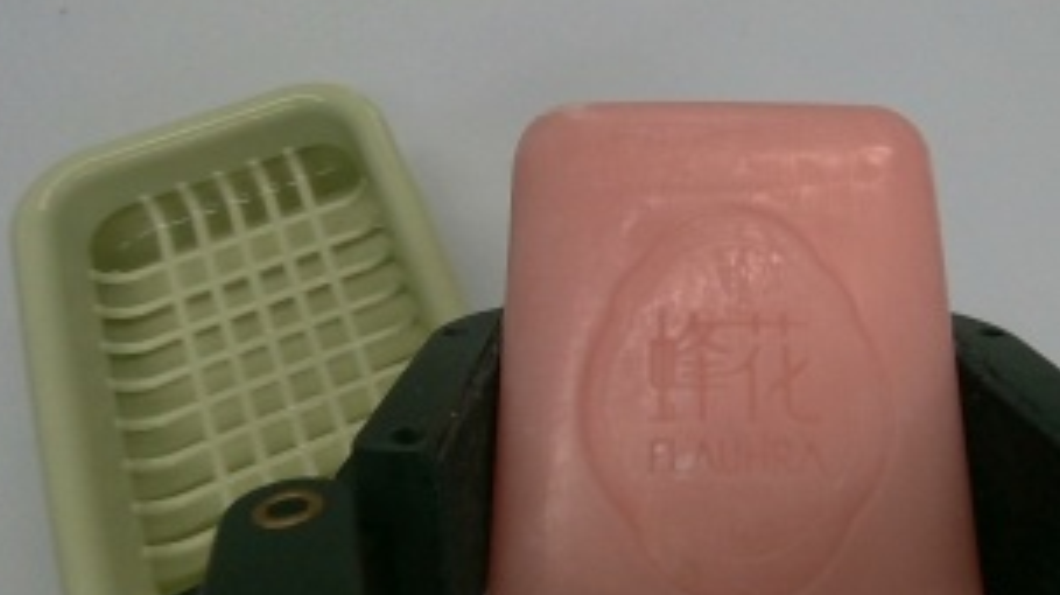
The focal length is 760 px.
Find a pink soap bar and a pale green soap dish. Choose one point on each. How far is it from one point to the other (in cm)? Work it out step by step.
Pink soap bar: at (736, 428), depth ≈ 7.0 cm
Pale green soap dish: at (225, 323), depth ≈ 17.7 cm
Difference across the image ≈ 10.5 cm
Depth difference = 17.7 − 7.0 = 10.7 cm
Total distance = √(difference across the image² + depth difference²) = √(10.5² + 10.7²) = 15.0 cm
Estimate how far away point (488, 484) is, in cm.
7.7
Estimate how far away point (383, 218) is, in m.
0.18
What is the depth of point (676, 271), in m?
0.07
